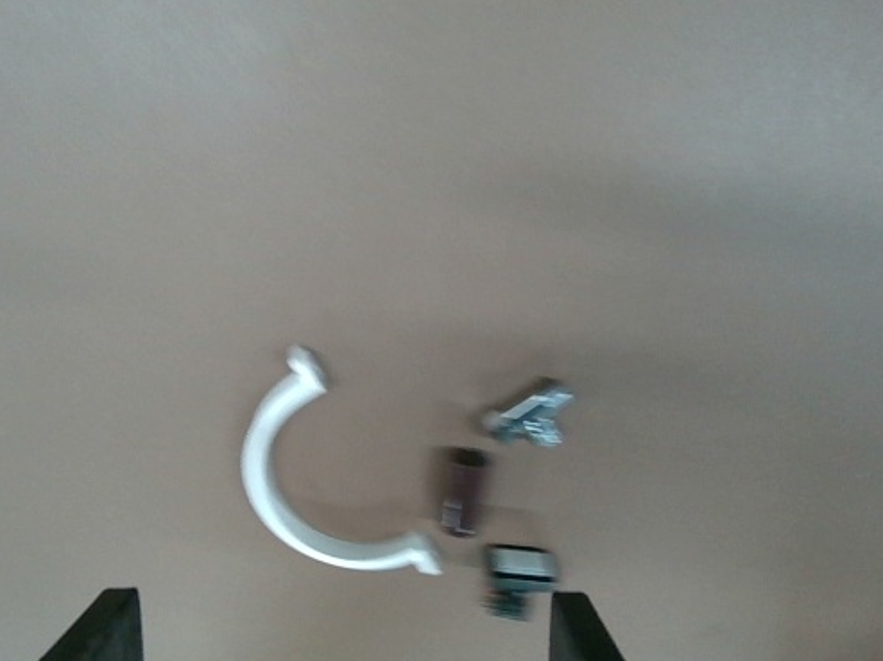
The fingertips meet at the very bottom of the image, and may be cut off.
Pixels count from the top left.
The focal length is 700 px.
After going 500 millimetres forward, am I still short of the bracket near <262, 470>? no
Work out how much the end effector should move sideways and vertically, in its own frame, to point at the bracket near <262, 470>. 8 centimetres to the left and 4 centimetres down
